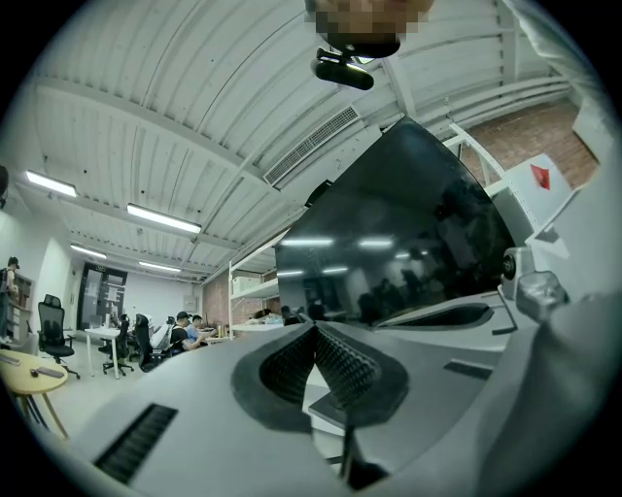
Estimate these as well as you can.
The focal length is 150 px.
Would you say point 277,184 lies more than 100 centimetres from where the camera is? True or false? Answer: True.
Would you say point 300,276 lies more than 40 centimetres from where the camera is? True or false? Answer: True.
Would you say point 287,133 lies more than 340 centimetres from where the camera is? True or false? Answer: False.
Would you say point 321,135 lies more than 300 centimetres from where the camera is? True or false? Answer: False.
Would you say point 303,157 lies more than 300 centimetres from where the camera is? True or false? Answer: False.
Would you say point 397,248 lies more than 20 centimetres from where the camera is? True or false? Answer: True.
